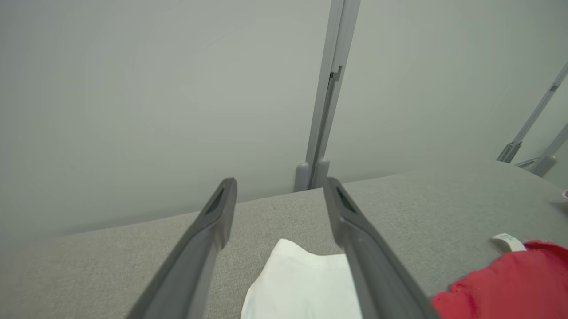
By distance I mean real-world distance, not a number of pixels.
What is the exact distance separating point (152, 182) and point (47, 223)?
0.267 meters

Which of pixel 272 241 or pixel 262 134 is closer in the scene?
pixel 272 241

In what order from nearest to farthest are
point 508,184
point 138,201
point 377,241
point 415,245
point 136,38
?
point 377,241, point 415,245, point 136,38, point 508,184, point 138,201

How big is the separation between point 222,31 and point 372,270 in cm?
46.8

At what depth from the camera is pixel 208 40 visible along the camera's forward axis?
1.321ft

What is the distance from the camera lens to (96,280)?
0.201 metres

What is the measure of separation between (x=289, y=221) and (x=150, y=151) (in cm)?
38.0

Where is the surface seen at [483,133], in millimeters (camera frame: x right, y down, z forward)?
(826, -143, 870)

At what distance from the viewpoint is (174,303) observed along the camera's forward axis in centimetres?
5.3

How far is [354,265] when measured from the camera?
70mm

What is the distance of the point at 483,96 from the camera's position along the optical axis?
2.449 ft

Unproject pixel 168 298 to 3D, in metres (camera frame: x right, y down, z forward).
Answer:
(-0.030, 0.034, 0.054)

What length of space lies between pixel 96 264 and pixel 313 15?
1.757ft

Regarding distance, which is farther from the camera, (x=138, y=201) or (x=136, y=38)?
(x=138, y=201)

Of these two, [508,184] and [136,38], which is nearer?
[136,38]

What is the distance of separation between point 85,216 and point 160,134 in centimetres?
29.2

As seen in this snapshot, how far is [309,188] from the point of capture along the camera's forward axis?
0.703m

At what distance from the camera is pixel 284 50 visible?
45.8cm

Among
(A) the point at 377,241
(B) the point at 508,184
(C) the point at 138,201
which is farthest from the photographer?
(C) the point at 138,201

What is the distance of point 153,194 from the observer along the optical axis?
0.538 m

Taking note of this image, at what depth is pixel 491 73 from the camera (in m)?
0.692

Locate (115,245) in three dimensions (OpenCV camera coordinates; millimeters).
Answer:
(-192, 89, 238)

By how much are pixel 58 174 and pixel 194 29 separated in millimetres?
420
